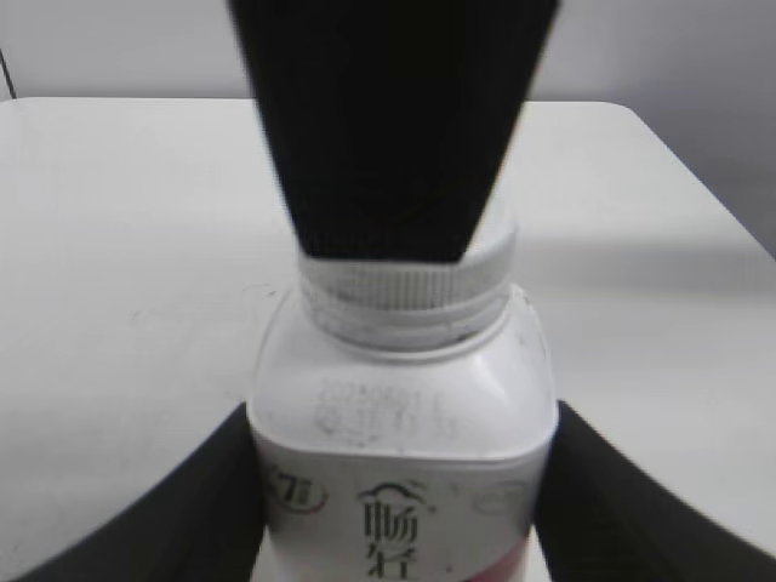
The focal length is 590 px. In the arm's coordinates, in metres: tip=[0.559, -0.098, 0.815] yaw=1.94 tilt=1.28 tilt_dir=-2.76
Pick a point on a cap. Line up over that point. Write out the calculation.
Cap: pixel (405, 297)
Where the gripper would land: (401, 447)
Offset right in the image ≈ 0.001 m
Offset up in the image ≈ -0.003 m
Image right, in the arm's axes = (cos(yaw), sin(yaw)) = (cos(1.94), sin(1.94)) = (-0.361, 0.933)
Image up, in the arm's axes = (-sin(yaw), cos(yaw)) = (-0.933, -0.361)
Move = offset right × image right + offset up × image up = 0.001 × (-0.361, 0.933) + (-0.003) × (-0.933, -0.361) = (0.002, 0.002) m
New position = tip + move = (0.559, -0.098) + (0.002, 0.002) = (0.561, -0.096) m
Length of the move = √(0.002² + 0.002²) = 0.003 m
Lined up before the move (within 0.02 m)? 0.003 < 0.02, so yes
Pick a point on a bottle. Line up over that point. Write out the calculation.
Bottle: pixel (400, 449)
Where the gripper would land: (401, 447)
Offset right in the image ≈ 0.001 m
Offset up in the image ≈ -0.015 m
Image right, in the arm's axes = (cos(yaw), sin(yaw)) = (cos(1.94), sin(1.94)) = (-0.361, 0.933)
Image up, in the arm's axes = (-sin(yaw), cos(yaw)) = (-0.933, -0.361)
Move = offset right × image right + offset up × image up = 0.001 × (-0.361, 0.933) + (-0.015) × (-0.933, -0.361) = (0.014, 0.006) m
New position = tip + move = (0.559, -0.098) + (0.014, 0.006) = (0.573, -0.092) m
Length of the move = √(0.014² + 0.006²) = 0.015 m
Lined up before the move (within 0.02 m)? 0.015 < 0.02, so yes
